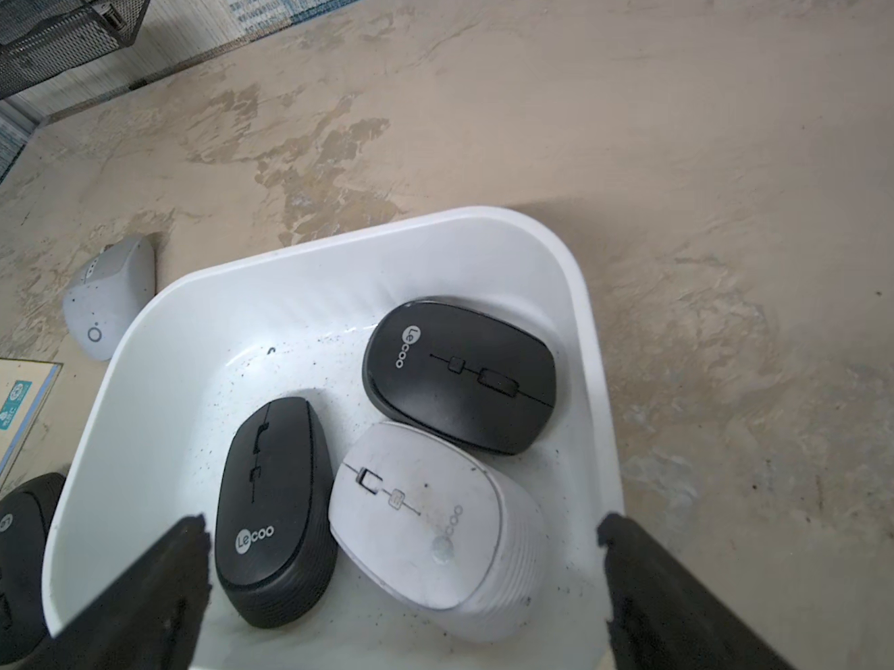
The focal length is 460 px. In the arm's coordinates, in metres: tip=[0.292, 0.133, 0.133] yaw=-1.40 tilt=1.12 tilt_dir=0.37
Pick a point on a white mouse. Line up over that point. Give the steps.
White mouse: at (436, 523)
Spot straight below the gripper: (508, 585)
Error right in the picture ≈ -0.024 m
Error up in the picture ≈ 0.019 m
Picture right, in the arm's axes = (cos(yaw), sin(yaw)) = (cos(-1.40), sin(-1.40)) = (0.170, -0.985)
Picture up, in the arm's axes = (-sin(yaw), cos(yaw)) = (0.985, 0.170)
Move = error right × picture right + error up × picture up = -0.024 × (0.170, -0.985) + 0.019 × (0.985, 0.170) = (0.015, 0.027) m
Target = tip + move = (0.292, 0.133) + (0.015, 0.027) = (0.307, 0.160) m
Distance to move = √(0.015² + 0.027²) = 0.031 m
Already lined up (within 0.02 m)? 0.031 ≥ 0.02, so no
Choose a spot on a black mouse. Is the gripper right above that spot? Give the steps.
Black mouse: at (459, 374)
Spot straight below the gripper: (508, 585)
Error right in the picture ≈ -0.012 m
Error up in the picture ≈ 0.078 m
Picture right, in the arm's axes = (cos(yaw), sin(yaw)) = (cos(-1.40), sin(-1.40)) = (0.170, -0.985)
Picture up, in the arm's axes = (-sin(yaw), cos(yaw)) = (0.985, 0.170)
Move = error right × picture right + error up × picture up = -0.012 × (0.170, -0.985) + 0.078 × (0.985, 0.170) = (0.075, 0.025) m
Target = tip + move = (0.292, 0.133) + (0.075, 0.025) = (0.367, 0.158) m
Distance to move = √(0.075² + 0.025²) = 0.079 m
Lined up (within 0.02 m)? 0.079 ≥ 0.02, so no
